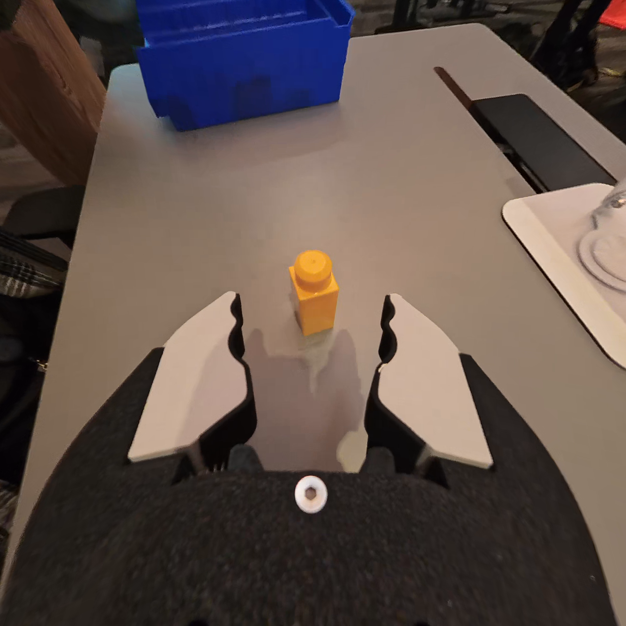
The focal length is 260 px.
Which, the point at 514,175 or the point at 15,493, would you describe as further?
the point at 514,175

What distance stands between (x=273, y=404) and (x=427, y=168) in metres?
0.37

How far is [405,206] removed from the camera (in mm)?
333

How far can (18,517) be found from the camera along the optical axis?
20.0 centimetres

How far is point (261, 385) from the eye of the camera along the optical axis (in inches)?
9.48

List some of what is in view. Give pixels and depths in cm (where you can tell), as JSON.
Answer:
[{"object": "white tray", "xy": [555, 244], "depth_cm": 29.9}, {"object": "blue bin", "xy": [244, 67], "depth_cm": 35.6}, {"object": "wooden panel", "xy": [44, 101], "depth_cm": 53.4}, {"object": "black slab", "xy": [535, 139], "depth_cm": 38.7}, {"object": "grey table", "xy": [389, 203], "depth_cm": 33.7}, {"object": "clear glass", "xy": [606, 244]}]

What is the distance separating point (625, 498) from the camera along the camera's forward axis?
0.653 feet

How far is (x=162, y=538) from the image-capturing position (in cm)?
4.3

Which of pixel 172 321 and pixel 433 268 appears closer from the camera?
pixel 172 321

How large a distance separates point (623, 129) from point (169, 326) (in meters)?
2.69

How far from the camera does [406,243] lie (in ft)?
1.01

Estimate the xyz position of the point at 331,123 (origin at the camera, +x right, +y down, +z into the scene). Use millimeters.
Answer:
(29, -298, 412)

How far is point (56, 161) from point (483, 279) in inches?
36.62

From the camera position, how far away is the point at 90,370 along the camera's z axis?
249mm

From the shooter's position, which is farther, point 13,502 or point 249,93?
point 249,93

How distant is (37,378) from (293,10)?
0.69m

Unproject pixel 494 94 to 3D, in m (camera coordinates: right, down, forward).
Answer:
(0.305, -0.366, 0.441)

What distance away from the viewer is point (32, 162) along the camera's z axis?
155.4cm
